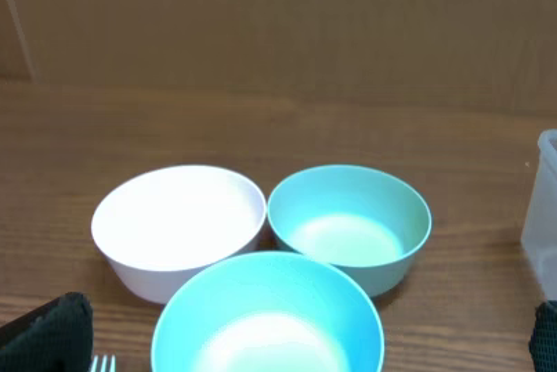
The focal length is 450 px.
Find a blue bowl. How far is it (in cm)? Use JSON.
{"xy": [267, 338], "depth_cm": 27.9}
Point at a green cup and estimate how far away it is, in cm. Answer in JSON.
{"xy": [350, 217], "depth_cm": 38.6}
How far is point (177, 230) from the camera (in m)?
0.358
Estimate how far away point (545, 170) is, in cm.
32.1
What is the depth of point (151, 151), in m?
0.485
